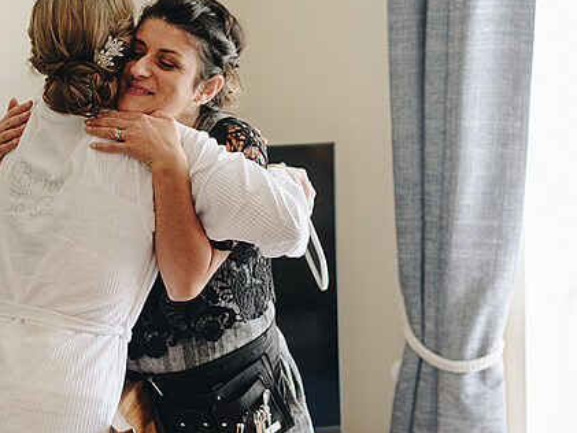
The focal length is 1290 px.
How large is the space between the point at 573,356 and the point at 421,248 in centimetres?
48

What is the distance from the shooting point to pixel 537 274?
3.01 metres

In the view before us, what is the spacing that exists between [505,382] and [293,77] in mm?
998

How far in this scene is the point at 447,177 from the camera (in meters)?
2.85

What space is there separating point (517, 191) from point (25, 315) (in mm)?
1252

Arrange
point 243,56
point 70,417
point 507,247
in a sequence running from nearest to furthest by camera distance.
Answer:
point 70,417, point 507,247, point 243,56

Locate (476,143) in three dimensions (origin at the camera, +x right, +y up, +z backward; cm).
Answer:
(41, 16, -281)

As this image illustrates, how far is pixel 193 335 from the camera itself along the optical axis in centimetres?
214

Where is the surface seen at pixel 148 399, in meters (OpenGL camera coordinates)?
(-0.23, -0.30, -2.12)

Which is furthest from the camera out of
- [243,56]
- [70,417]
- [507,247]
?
[243,56]

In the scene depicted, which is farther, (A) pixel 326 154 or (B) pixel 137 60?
(A) pixel 326 154

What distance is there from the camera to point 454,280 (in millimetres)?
2856

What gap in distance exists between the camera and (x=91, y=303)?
1932mm

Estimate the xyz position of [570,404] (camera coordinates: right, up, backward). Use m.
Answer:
(0.67, -0.45, -3.11)

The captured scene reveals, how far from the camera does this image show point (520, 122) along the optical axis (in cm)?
280

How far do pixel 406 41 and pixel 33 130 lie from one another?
1.10m

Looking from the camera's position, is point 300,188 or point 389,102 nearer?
point 300,188

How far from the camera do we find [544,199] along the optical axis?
300 centimetres

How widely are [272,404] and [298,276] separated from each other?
93 centimetres

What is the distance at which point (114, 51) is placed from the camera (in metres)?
2.01

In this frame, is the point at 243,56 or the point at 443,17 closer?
the point at 443,17

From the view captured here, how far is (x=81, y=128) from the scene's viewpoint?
2.01 m

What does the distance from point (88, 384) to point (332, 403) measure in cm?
128
